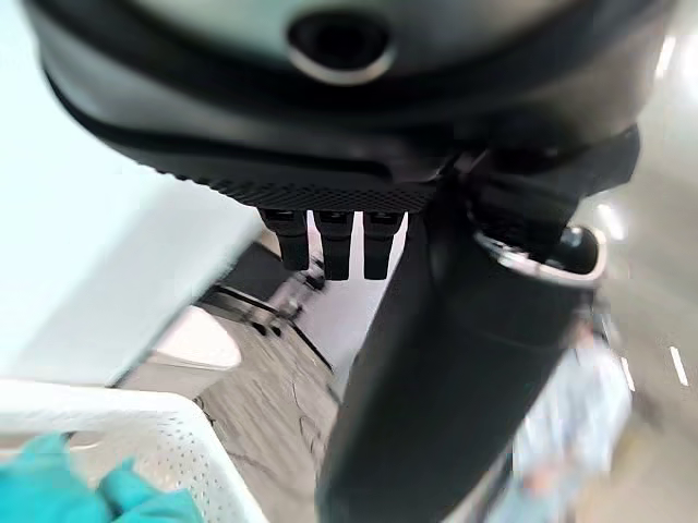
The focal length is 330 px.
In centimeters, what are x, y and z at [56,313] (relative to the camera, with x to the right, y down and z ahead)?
(-22.2, 2.8, 23.6)

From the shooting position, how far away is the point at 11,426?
0.231 metres

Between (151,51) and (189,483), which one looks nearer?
(151,51)

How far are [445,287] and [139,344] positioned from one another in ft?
1.062

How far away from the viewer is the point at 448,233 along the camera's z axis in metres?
0.064

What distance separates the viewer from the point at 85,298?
245mm

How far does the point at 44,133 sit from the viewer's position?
0.222 meters

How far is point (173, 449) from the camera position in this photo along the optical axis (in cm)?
31.6

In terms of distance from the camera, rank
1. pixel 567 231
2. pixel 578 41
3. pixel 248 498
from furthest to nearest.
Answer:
pixel 248 498
pixel 567 231
pixel 578 41

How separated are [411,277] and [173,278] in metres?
0.283

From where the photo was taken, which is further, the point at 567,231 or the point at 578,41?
the point at 567,231

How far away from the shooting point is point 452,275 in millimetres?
65

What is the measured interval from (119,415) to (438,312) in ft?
1.140

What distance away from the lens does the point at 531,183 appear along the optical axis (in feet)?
0.188

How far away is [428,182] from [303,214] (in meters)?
0.075

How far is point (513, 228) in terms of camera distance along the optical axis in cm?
6.2

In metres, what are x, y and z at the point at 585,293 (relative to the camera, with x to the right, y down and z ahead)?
(0.042, 0.004, 0.062)

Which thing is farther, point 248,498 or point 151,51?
point 248,498

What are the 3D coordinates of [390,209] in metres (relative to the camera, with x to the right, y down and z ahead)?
(0.006, -0.016, 0.080)

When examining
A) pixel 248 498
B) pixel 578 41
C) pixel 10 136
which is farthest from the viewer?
pixel 248 498

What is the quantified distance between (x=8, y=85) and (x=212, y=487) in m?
0.343

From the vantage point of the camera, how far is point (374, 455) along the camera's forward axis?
8.6cm

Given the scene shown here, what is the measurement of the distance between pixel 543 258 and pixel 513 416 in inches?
1.49
